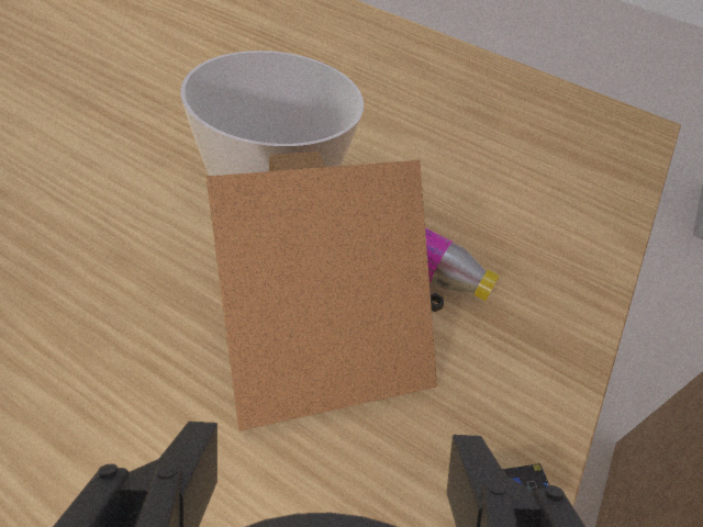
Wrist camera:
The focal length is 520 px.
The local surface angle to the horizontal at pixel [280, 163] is 0°.
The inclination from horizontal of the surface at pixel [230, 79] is 79°.
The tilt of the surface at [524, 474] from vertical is 90°.
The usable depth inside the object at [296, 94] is 0.109 m.
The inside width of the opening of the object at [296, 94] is 0.184 m.
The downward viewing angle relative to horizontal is 47°.
